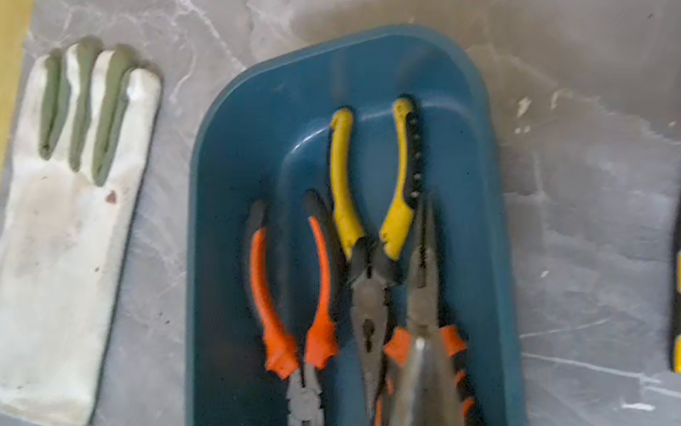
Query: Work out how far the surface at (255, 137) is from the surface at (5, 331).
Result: The distance is about 25.8cm.
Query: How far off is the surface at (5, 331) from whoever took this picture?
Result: It's 45.3cm away.
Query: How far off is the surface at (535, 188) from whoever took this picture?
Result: Roughly 28.6cm from the viewpoint.
